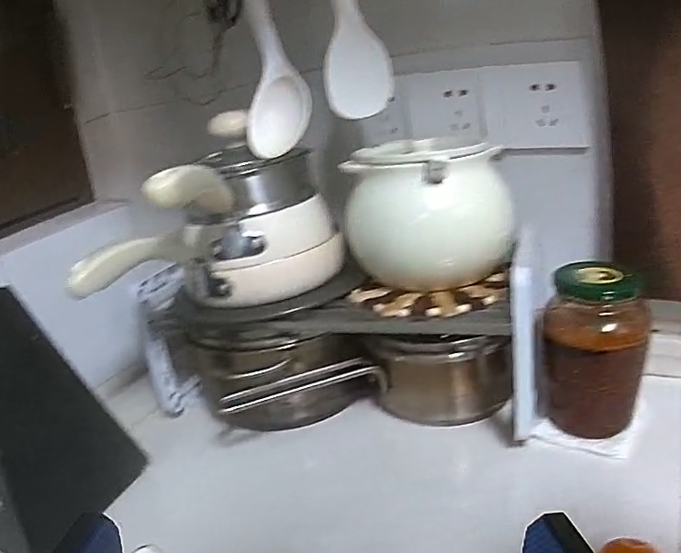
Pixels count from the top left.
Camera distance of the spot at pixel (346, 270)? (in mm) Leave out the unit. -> 577
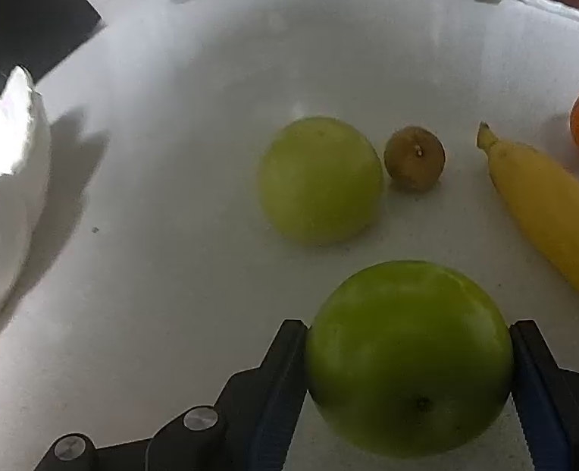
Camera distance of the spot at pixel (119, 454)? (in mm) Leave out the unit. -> 79
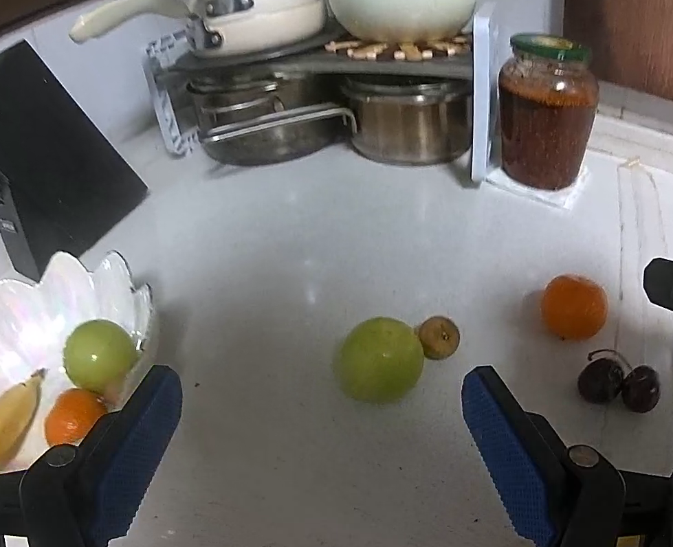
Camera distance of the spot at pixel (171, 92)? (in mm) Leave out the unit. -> 467
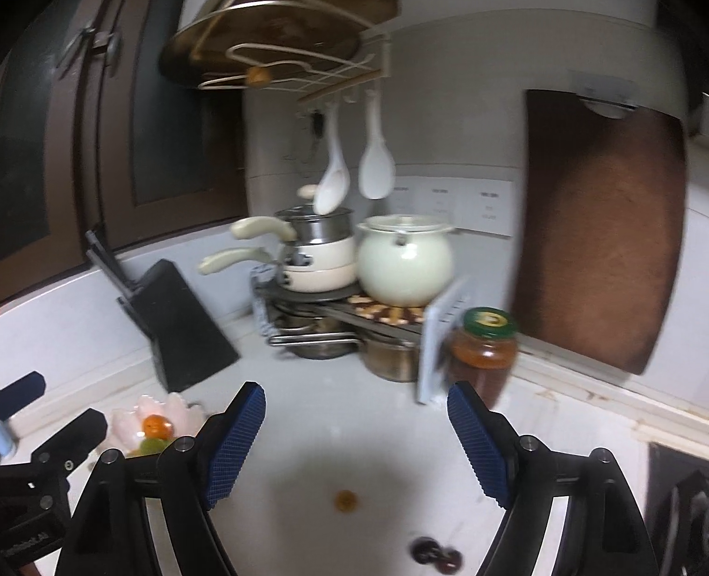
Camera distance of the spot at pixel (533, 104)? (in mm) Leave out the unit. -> 294
